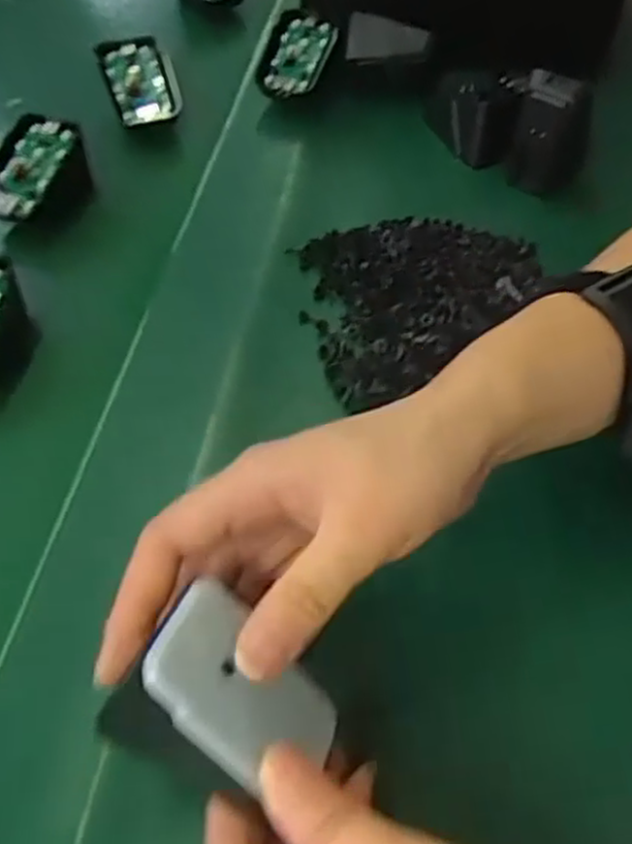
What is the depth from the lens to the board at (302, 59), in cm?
53.5
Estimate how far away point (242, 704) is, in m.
0.225
